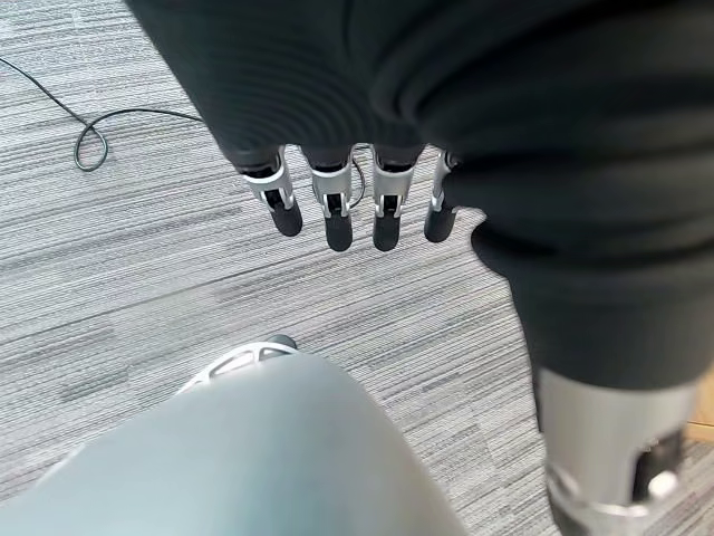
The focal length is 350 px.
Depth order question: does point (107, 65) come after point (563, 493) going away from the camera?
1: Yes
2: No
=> 1
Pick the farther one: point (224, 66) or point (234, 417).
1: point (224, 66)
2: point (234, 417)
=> 2
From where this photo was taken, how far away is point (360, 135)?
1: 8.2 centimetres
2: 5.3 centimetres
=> 1
